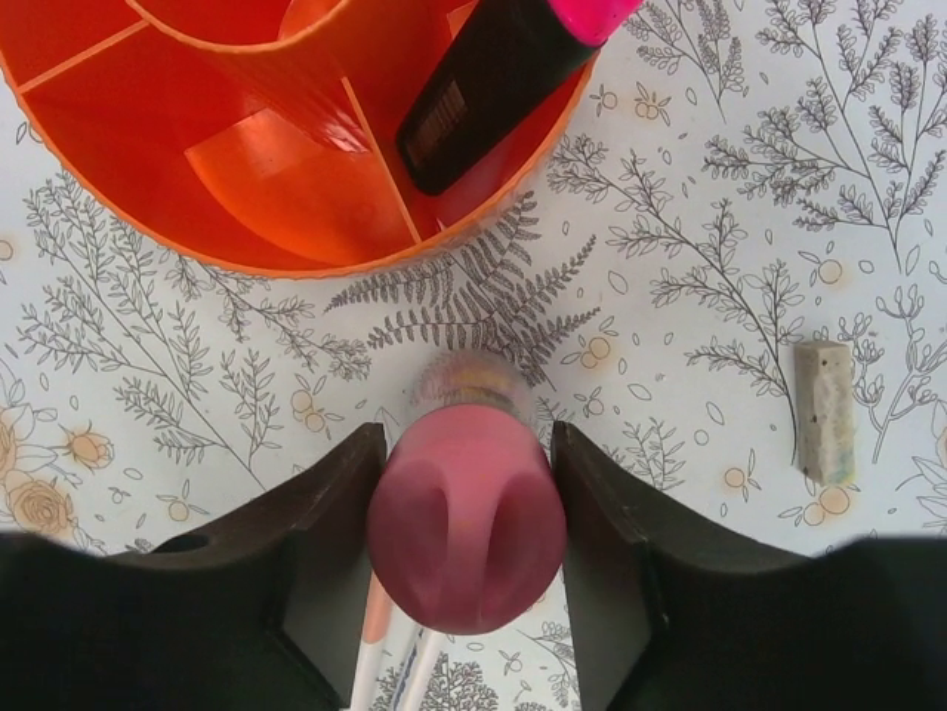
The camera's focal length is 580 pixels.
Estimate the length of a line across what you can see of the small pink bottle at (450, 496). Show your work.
Actual span ~ 3.8 cm
Opposite edges: (369, 519), (549, 470)
Span in the image = sqrt((549 - 369)**2 + (519 - 470)**2) = 187 px
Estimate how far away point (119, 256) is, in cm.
23.9
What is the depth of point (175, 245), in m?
0.14
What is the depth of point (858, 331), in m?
0.23
